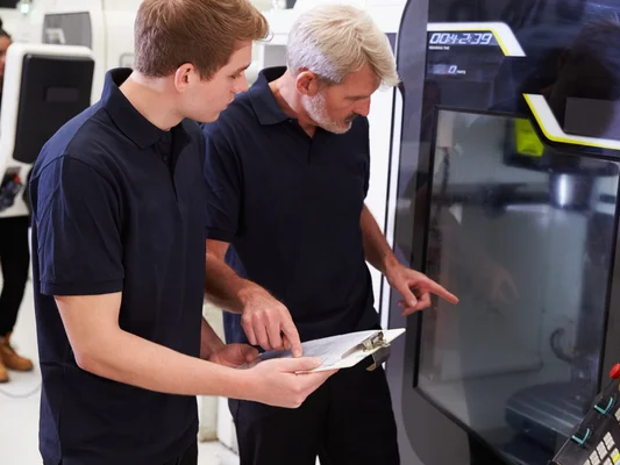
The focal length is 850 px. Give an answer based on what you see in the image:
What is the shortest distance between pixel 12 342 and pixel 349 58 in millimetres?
3563

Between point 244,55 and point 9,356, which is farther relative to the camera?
point 9,356

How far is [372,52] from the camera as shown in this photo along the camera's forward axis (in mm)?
1768

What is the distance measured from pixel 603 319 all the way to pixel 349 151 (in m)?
0.67

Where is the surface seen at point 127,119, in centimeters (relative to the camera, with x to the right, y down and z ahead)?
(-30, -19, 141)

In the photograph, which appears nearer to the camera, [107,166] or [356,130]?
[107,166]

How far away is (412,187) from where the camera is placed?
2.16m

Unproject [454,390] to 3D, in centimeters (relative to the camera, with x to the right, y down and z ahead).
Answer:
(36, 40, 215)

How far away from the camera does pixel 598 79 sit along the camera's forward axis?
5.18ft

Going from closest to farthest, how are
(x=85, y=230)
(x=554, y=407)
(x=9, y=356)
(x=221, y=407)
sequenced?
1. (x=85, y=230)
2. (x=554, y=407)
3. (x=221, y=407)
4. (x=9, y=356)

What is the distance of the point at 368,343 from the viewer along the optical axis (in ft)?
4.91

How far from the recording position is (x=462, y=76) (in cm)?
191

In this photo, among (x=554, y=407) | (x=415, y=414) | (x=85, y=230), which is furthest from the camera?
(x=415, y=414)

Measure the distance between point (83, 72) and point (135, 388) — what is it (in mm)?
2611

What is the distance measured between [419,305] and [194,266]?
703 mm

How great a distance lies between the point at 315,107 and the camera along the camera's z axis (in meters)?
1.84

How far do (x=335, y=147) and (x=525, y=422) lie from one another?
760 millimetres

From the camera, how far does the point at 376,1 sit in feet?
7.19

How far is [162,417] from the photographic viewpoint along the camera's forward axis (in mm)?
1511

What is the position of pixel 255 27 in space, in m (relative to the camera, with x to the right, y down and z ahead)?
(-0.09, -0.35, 1.43)

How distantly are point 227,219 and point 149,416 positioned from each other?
50 centimetres

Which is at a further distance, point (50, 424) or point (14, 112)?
point (14, 112)

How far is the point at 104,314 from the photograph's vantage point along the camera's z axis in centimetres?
132
